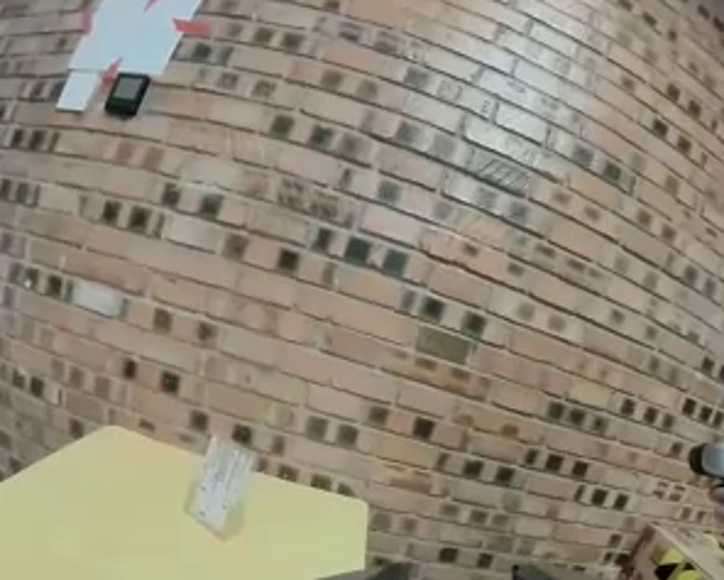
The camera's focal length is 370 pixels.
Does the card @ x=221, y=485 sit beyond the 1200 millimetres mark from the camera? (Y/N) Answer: N.
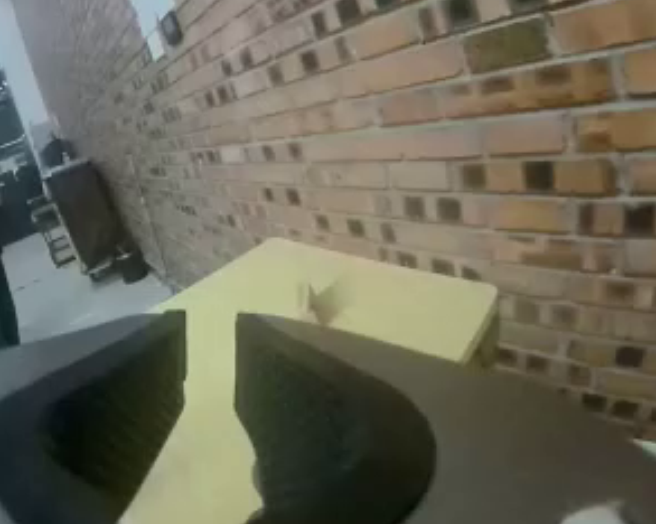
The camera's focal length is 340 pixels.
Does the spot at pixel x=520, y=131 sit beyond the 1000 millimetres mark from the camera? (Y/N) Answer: N.
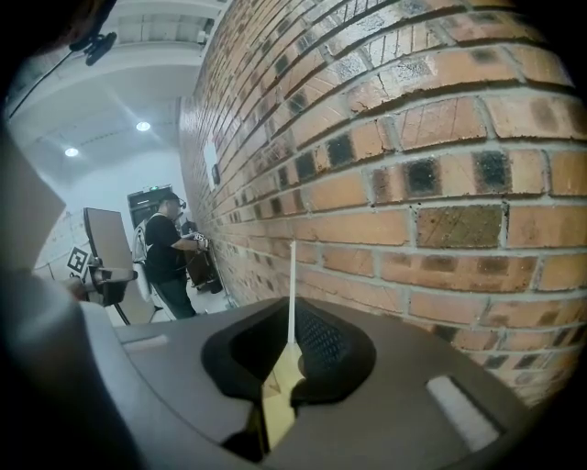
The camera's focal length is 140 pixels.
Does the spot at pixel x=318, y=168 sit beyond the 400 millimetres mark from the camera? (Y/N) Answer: N.
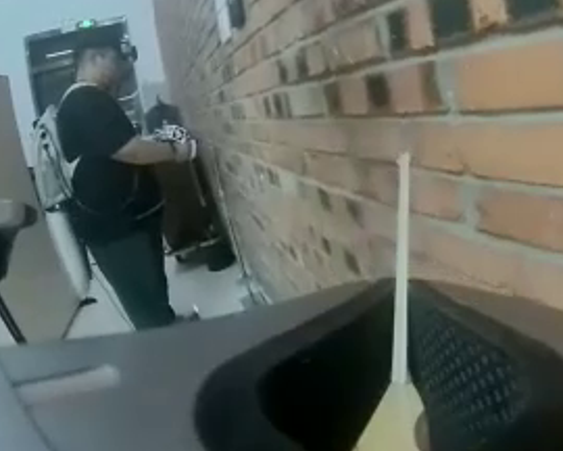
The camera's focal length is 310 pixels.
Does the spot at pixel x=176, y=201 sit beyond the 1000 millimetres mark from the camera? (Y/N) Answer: Y.
